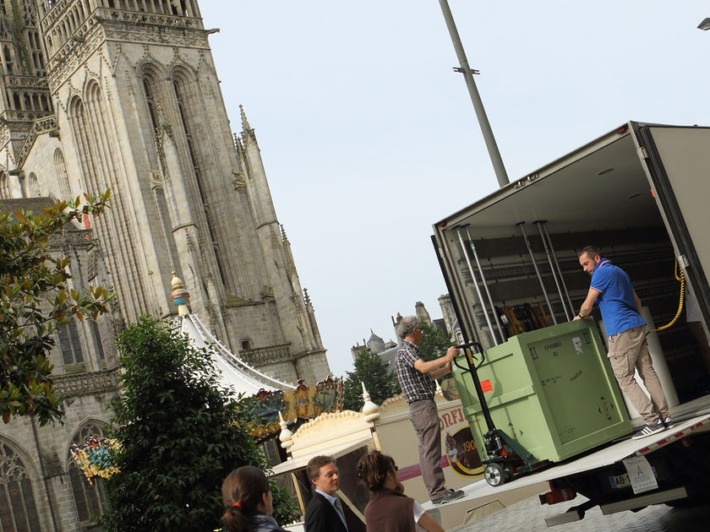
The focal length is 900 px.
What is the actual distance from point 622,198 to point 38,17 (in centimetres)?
4969

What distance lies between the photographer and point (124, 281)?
46401 mm

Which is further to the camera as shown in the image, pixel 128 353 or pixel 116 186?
pixel 116 186

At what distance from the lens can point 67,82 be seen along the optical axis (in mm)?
49088

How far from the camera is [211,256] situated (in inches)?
1833

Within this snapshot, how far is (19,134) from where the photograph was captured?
192 ft

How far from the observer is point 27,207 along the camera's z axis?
45572 mm

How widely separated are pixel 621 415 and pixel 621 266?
14.6ft

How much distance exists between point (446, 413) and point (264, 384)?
28.3ft

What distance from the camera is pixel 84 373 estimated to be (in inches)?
1336

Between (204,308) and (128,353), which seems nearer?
(128,353)

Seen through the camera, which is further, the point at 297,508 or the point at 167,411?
the point at 297,508

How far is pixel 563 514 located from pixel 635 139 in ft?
11.0

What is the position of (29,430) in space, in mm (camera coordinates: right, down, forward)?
(-11513, 5809, 31438)

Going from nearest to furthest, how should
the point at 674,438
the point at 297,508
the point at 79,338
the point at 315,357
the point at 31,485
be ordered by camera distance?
1. the point at 674,438
2. the point at 297,508
3. the point at 31,485
4. the point at 79,338
5. the point at 315,357

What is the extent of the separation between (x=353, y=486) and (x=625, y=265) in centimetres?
468

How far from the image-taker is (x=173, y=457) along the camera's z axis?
9.82m

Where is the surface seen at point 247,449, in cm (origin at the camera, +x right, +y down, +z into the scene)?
(-126, 214, 1041)

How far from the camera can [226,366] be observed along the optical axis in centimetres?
2103

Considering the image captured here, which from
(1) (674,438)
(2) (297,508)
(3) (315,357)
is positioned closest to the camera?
(1) (674,438)

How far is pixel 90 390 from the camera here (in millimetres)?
33869

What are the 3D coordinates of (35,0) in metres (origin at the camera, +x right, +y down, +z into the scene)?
(-21.81, -18.12, 60.68)

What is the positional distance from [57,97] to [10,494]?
26443mm
